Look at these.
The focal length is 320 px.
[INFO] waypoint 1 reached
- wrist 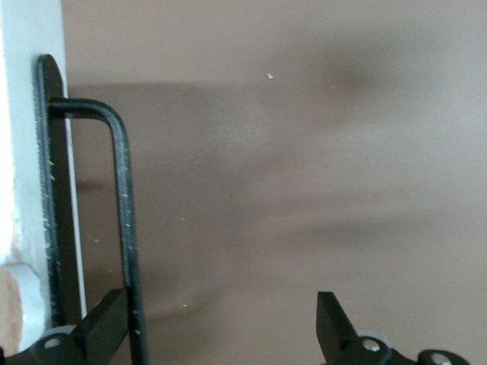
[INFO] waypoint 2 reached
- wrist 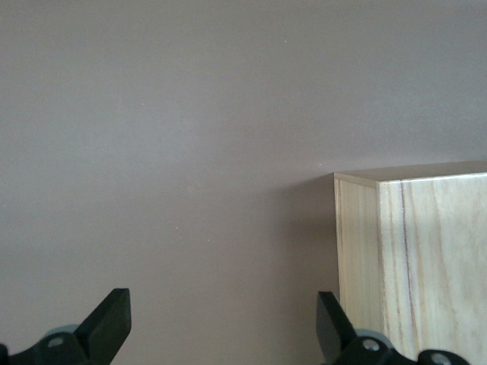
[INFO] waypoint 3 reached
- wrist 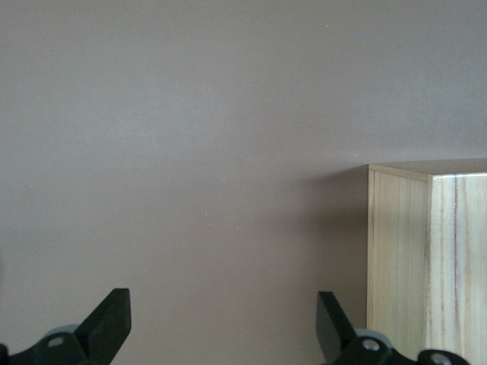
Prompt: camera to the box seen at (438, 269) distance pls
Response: Close to 39.3 centimeters.

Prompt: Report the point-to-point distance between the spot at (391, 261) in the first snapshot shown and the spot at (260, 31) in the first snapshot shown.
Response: Straight line: 27.5 centimeters.

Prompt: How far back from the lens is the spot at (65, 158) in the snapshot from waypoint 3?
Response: 61.2 centimeters.

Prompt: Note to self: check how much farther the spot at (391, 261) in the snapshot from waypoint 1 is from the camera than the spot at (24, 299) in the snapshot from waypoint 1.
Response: That's about 21.2 centimeters.

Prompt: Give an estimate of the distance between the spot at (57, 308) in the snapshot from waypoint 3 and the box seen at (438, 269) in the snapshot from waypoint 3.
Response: Estimated: 69.8 centimeters.

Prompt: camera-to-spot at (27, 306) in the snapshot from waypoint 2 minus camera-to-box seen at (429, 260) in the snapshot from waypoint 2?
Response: Something like 24.2 centimeters.

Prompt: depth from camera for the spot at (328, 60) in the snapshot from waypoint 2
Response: The camera is 59.4 centimeters from the spot at (328, 60) in the snapshot from waypoint 2.

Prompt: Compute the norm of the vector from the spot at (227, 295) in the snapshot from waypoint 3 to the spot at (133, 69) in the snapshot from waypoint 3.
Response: My estimate is 47.2 centimeters.

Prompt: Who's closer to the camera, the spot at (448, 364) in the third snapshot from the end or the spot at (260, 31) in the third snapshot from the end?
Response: I'd say the spot at (448, 364) in the third snapshot from the end.

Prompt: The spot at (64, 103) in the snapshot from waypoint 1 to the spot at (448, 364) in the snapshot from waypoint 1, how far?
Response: About 18.2 centimeters, straight-line.

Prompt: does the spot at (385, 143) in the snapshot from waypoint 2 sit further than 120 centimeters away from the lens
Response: No

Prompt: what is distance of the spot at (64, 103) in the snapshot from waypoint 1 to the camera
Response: 15.0 centimeters from the camera.

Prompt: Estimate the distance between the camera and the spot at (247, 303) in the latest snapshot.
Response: Roughly 63.3 centimeters from the viewpoint.

